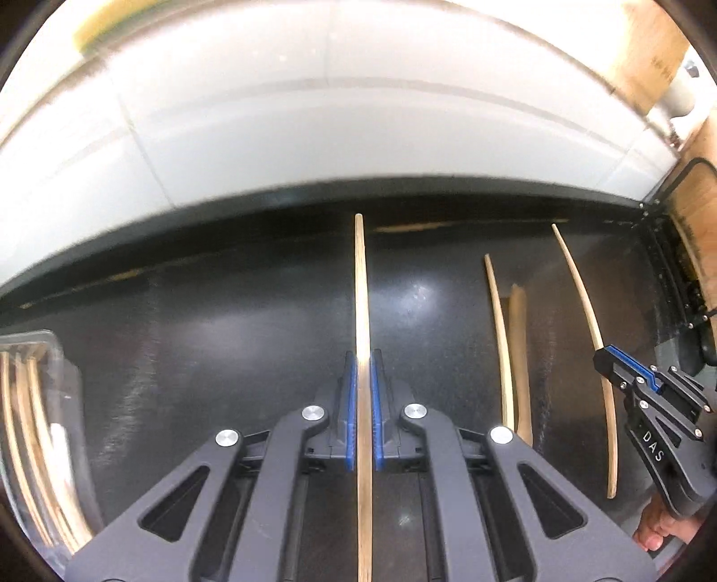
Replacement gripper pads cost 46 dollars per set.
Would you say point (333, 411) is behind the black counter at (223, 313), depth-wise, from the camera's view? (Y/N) N
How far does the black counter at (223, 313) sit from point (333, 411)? 122 mm
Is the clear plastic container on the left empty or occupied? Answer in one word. Occupied
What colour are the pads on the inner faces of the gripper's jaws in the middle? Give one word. Blue
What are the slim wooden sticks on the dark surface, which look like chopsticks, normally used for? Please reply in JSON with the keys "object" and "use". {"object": "chopsticks", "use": "picking up and eating food"}
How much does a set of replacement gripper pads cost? A set of replacement gripper pads costs 46 dollars.
